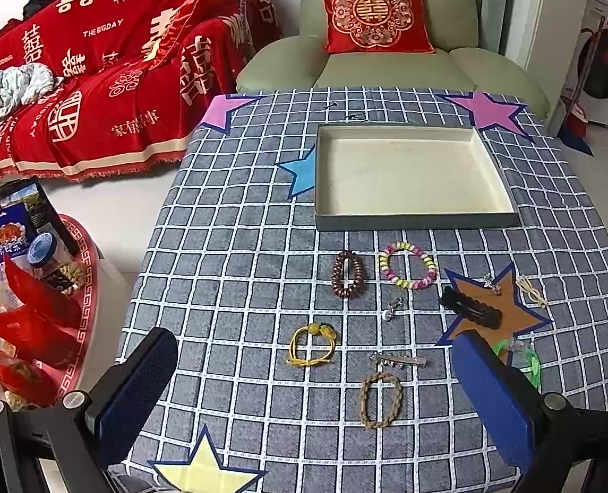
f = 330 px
### The grey checked cloth at [235, 278] is how far from the camera?
a: 41.4 cm b: 19.4 cm
a

### please estimate depth for the green armchair at [389, 32]
a: 22.6 cm b: 98.6 cm c: 47.2 cm
b

### Along the viewing direction, how far away is the red-covered sofa at [95, 60]?
a: 274.3 cm b: 33.3 cm c: 135.8 cm d: 67.3 cm
c

### Could you estimate how far the empty shallow tray at [415, 221] is from the camera?
a: 11.6 cm b: 17.8 cm c: 27.2 cm d: 41.6 cm
d

### Is point [178, 42] more in the foreground than the silver clip at [396, 360]?
a: Yes b: No
b

### Is the black hair clip at [472, 306] set back farther from the camera than point [296, 260]?
a: Yes b: No
b

### how far the red-covered sofa at [95, 60] from the grey checked cloth at [235, 278]
a: 326.1 cm b: 181.1 cm
b

